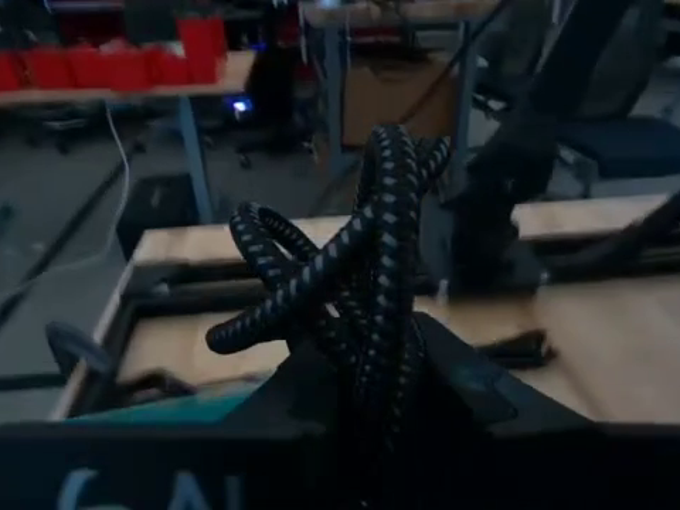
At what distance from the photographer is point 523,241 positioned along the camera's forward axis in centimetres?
52.9

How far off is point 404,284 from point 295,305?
0.067 ft

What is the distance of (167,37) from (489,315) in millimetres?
2536

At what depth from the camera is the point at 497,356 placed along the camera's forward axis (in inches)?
15.43

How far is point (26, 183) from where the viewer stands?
2974mm

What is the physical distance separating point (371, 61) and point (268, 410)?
2210 mm

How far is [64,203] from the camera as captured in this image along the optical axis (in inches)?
106.53

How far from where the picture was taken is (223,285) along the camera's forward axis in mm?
479

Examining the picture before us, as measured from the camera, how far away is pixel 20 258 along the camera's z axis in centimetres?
221.8

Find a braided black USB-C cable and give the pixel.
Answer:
[354, 267]

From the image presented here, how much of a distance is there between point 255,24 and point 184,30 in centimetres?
121.6

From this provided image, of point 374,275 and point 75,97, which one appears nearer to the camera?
point 374,275

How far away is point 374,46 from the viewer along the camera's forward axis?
2251 millimetres

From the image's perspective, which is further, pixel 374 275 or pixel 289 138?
pixel 289 138

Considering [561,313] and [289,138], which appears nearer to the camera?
[561,313]

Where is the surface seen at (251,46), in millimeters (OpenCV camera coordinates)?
(-521, -1228, 2701)

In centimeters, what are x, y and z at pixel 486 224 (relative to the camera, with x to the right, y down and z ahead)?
(14.2, -2.9, 44.4)

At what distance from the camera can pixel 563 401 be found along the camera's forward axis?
1.167ft
